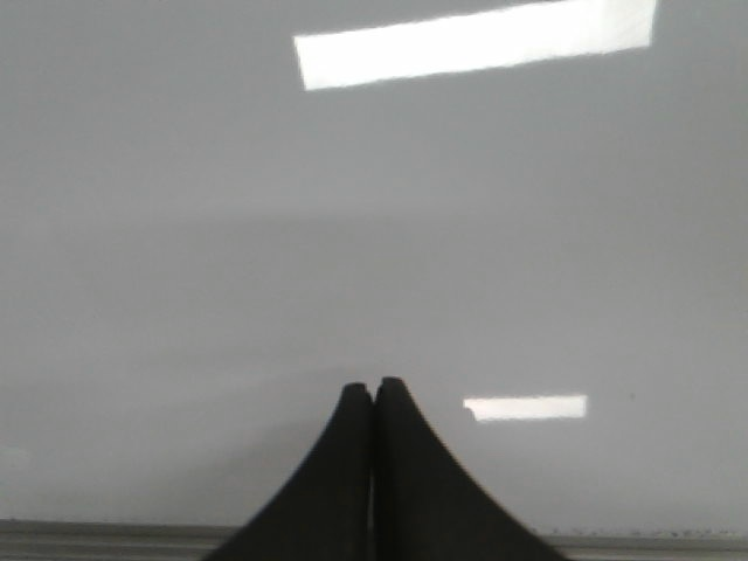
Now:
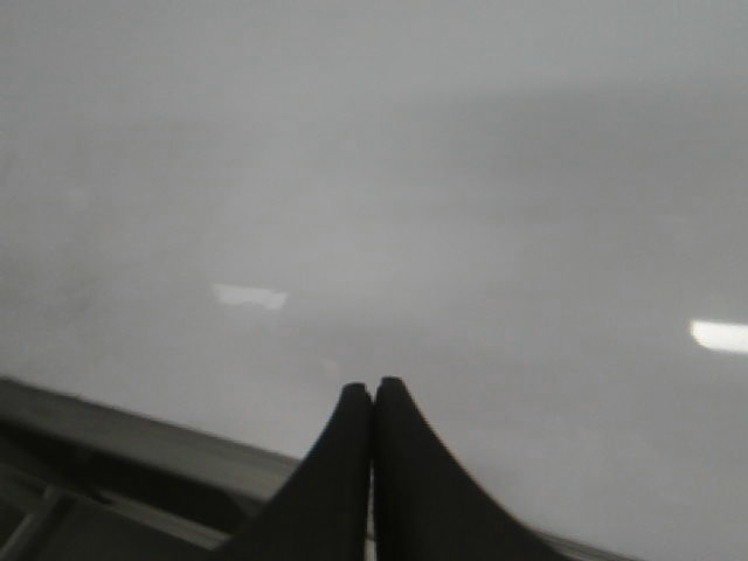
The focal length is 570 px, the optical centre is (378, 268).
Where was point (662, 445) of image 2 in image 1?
hidden
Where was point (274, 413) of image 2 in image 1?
out of view
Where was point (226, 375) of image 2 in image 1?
out of view
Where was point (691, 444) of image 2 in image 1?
hidden
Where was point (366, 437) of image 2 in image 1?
on the gripper
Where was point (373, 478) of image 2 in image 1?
on the gripper
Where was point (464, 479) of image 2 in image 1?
on the gripper
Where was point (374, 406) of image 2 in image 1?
on the gripper
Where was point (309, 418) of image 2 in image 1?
out of view
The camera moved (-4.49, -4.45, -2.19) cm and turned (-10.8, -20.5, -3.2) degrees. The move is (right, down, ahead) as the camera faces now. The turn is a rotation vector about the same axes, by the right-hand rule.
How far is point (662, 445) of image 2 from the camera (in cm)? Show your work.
Match in image 1: hidden, so can't triangulate
Depth by eye ≈ 19.1 cm
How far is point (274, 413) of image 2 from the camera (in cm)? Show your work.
Match in image 1: out of view, so can't triangulate
Depth by eye ≈ 22.7 cm
